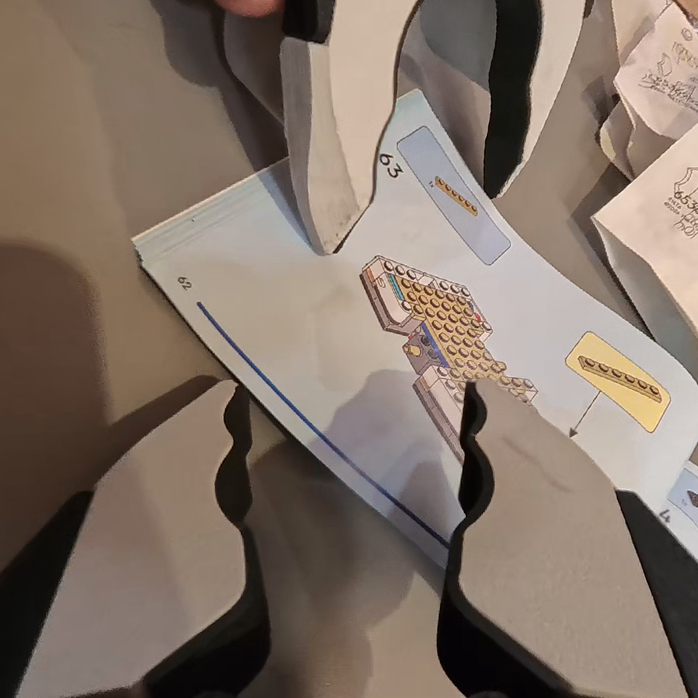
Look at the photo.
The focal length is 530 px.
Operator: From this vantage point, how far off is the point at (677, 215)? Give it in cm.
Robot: approx. 22.6 cm
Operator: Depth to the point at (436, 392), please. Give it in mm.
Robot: approx. 163 mm
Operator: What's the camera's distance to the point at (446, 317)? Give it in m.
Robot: approx. 0.179 m
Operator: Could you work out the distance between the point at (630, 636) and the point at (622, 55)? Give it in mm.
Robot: approx. 311 mm
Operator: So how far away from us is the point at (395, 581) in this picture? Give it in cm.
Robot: approx. 15.3 cm
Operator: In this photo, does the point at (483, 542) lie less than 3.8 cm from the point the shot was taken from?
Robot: no
